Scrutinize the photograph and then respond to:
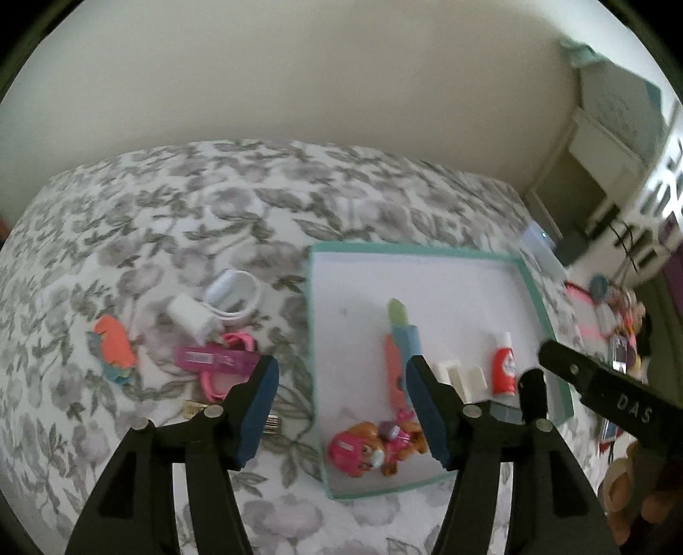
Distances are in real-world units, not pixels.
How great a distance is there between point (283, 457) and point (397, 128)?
1.785 feet

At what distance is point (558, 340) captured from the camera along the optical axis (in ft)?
0.916

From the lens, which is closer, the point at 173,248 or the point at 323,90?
the point at 173,248

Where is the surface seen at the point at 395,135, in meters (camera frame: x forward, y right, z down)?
(0.442, 0.109, -0.311)

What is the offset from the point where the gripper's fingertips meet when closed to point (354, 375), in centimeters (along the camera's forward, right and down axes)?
(9.4, 1.3, 3.8)

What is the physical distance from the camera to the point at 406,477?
181mm

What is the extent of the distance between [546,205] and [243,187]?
0.658 m

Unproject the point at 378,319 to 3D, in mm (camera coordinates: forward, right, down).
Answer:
(256, 37, 26)

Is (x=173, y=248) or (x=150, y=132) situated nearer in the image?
(x=173, y=248)

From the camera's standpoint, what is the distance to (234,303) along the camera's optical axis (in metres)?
0.246

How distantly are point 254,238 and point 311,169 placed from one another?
16.4 cm

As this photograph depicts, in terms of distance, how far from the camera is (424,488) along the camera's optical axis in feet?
0.579

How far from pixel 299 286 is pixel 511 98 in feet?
1.864

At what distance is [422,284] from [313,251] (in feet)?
0.416

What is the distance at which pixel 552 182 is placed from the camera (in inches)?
17.31

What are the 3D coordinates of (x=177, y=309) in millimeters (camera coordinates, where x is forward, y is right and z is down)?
(191, -138, 14)

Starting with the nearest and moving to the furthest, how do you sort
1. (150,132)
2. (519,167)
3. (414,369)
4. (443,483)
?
(414,369), (443,483), (150,132), (519,167)

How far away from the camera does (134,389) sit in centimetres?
18.0

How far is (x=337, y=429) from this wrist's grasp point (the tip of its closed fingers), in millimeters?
104

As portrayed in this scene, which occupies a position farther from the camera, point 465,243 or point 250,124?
point 250,124

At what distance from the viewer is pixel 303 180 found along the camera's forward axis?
1.172ft

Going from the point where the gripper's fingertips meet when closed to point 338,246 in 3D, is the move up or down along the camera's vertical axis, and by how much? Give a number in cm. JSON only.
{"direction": "up", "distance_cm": 8.3}

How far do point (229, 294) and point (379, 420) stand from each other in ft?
0.614

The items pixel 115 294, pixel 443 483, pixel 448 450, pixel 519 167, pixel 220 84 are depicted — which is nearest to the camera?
pixel 448 450

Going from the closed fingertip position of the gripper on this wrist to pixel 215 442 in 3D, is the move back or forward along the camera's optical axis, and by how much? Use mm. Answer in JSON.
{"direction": "back", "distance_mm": 69}

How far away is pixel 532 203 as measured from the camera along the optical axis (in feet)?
1.668

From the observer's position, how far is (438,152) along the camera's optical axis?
0.468m
